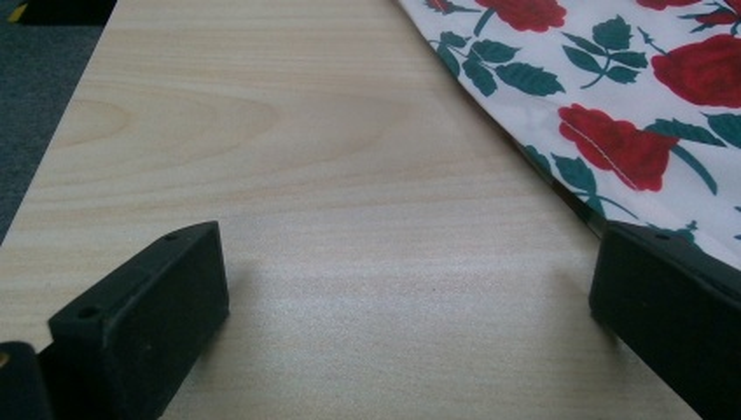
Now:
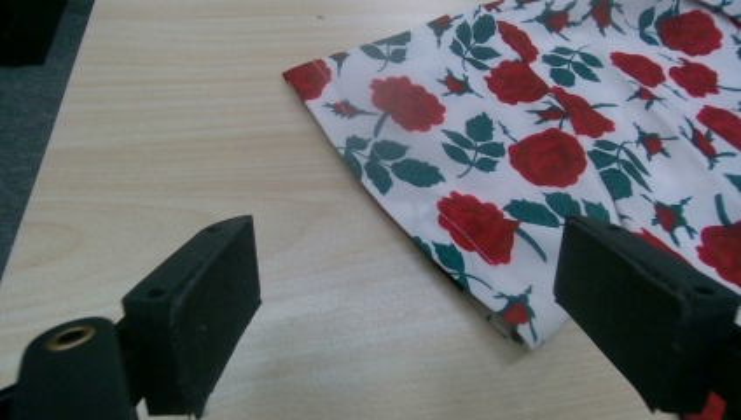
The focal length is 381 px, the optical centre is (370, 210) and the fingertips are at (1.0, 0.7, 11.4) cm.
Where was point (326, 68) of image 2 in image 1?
out of view
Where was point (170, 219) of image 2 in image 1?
[226, 108]
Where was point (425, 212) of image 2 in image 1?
[542, 119]
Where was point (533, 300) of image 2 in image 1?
[701, 238]
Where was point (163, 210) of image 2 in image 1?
[219, 98]
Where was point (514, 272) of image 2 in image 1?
[667, 202]
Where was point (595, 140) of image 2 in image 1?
out of view
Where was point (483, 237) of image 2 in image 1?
[623, 154]
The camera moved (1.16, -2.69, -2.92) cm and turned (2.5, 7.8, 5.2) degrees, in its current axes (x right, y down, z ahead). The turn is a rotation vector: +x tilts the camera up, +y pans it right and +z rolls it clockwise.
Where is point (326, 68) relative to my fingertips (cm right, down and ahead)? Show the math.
Same point in image 1: out of view, so can't triangulate
Depth by eye ≈ 19.2 cm
Right of the camera = (x - centre x) * depth / focal length = (326 - 370) * 19.2 / 381 = -2.2 cm
Down from the camera = (y - centre y) * depth / focal length = (68 - 210) * 19.2 / 381 = -7.2 cm
Offset = (right, down, depth) - fingertips = (-2.2, -7.2, 19.2) - (1.0, 0.7, 11.4) = (-3.2, -7.9, 7.8) cm
Is that point where the fingertips would close? no
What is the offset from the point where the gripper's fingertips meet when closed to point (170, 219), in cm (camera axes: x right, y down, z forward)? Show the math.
Same point in image 1: (226, 108)
Lens distortion: small
With the camera's turn undone = (226, 108) rotated by (-2.5, -7.8, -5.2) degrees = (156, 136)
Shift in y = 136 - 219 = -83 px
Pixels from centre = 136 - 210 = -74 px
Depth = (focal length * move down - pixels from centre * move ahead) / shift = (381 * (-2.69) - (-74) * (-2.92)) / (-83) = (-1024.89 - 216.08) / (-83) = -1240.97 / (-83) = 15.0 cm
Right of the camera = (x - centre x) * depth / focal length = (170 - 370) * 15.0 / 381 = -7.9 cm
Down from the camera = (y - centre y) * depth / focal length = (219 - 210) * 15.0 / 381 = 0.4 cm
Offset = (right, down, depth) - fingertips = (-7.9, 0.4, 15.0) - (1.0, 0.7, 11.4) = (-8.9, -0.3, 3.6) cm
Is that point where the fingertips would close? no
